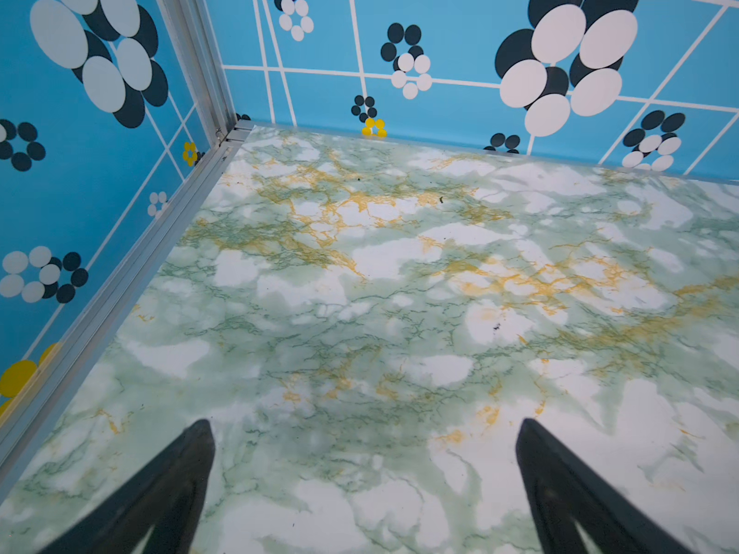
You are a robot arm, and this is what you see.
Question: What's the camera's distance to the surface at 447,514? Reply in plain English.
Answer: It's roughly 20.7 cm from the lens.

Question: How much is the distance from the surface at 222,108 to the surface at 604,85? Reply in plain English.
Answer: Roughly 51.9 cm in a straight line.

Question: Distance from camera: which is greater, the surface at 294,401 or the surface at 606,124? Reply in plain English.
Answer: The surface at 606,124 is more distant.

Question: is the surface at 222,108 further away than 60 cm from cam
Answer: No.

